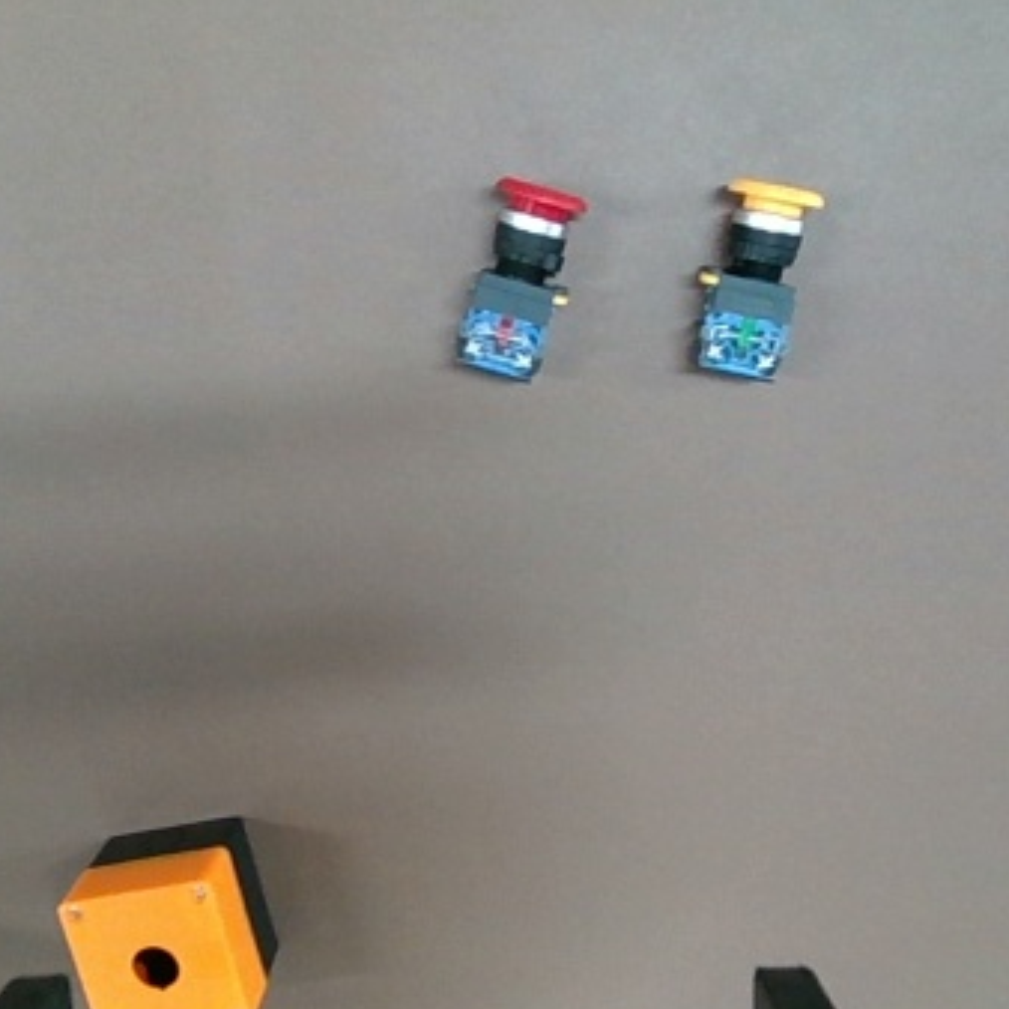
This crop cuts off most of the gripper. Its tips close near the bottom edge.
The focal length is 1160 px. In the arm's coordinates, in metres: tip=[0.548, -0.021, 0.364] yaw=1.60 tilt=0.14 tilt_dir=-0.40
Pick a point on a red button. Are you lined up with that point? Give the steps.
Red button: at (520, 273)
Spot straight below the gripper: (506, 506)
Offset right in the picture ≈ 0.007 m
Offset up in the picture ≈ 0.101 m
Picture right, in the arm's axes = (cos(yaw), sin(yaw)) = (cos(1.60), sin(1.60)) = (-0.029, 1.000)
Picture up, in the arm's axes = (-sin(yaw), cos(yaw)) = (-1.000, -0.029)
Move = offset right × picture right + offset up × picture up = 0.007 × (-0.029, 1.000) + 0.101 × (-1.000, -0.029) = (-0.101, 0.004) m
New position = tip + move = (0.548, -0.021) + (-0.101, 0.004) = (0.447, -0.017) m
Length of the move = √((-0.101)² + 0.004²) = 0.101 m
Lined up (within 0.02 m)? 0.101 ≥ 0.02, so no
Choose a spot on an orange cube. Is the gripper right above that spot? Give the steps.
Orange cube: at (159, 932)
Spot straight below the gripper: (506, 506)
Offset right in the picture ≈ -0.153 m
Offset up in the picture ≈ -0.182 m
Picture right, in the arm's axes = (cos(yaw), sin(yaw)) = (cos(1.60), sin(1.60)) = (-0.029, 1.000)
Picture up, in the arm's axes = (-sin(yaw), cos(yaw)) = (-1.000, -0.029)
Move = offset right × picture right + offset up × picture up = -0.153 × (-0.029, 1.000) + (-0.182) × (-1.000, -0.029) = (0.186, -0.148) m
New position = tip + move = (0.548, -0.021) + (0.186, -0.148) = (0.734, -0.169) m
Length of the move = √(0.186² + (-0.148)²) = 0.238 m
Lined up (within 0.02 m)? 0.238 ≥ 0.02, so no
